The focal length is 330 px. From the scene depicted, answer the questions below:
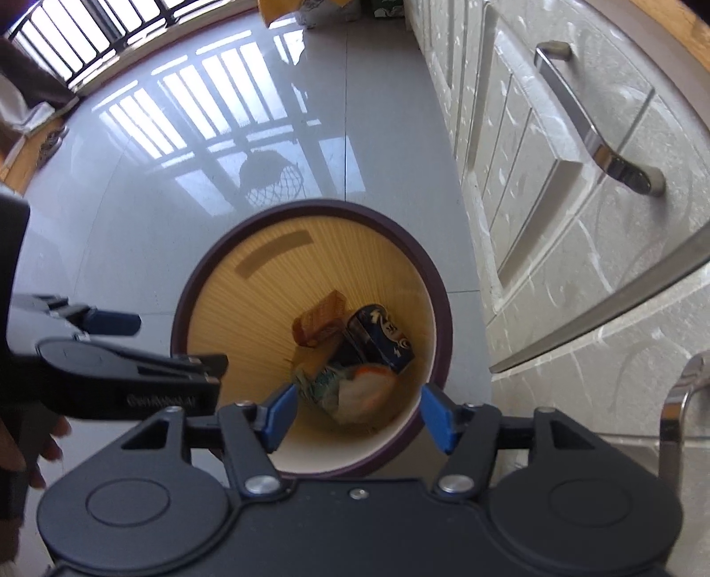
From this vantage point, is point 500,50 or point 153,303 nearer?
point 500,50

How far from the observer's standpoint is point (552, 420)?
7.9cm

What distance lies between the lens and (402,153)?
0.613 meters

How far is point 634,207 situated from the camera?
0.100 metres

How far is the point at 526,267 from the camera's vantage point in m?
0.254

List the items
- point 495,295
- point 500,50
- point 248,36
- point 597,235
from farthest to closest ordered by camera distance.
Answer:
point 248,36, point 495,295, point 500,50, point 597,235

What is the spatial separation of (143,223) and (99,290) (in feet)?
0.687

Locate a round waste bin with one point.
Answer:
(443,320)

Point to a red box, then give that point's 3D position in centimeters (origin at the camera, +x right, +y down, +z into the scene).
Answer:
[320,318], at (-5.9, 1.4, 44.7)

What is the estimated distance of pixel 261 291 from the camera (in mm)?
373

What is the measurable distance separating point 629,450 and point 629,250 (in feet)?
0.294

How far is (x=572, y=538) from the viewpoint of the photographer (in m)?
0.036

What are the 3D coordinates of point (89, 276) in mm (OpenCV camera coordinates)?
(-746, -86, 668)

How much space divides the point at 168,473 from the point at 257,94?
0.991 meters

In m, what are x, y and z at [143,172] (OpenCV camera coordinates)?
(-0.644, -0.396, 0.750)

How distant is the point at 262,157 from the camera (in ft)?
2.202

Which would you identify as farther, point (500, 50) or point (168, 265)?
point (168, 265)

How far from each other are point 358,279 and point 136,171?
85.0 cm

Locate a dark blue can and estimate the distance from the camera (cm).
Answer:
(381, 339), 43.8 cm

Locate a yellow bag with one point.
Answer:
(284,9)

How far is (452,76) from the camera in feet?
1.334
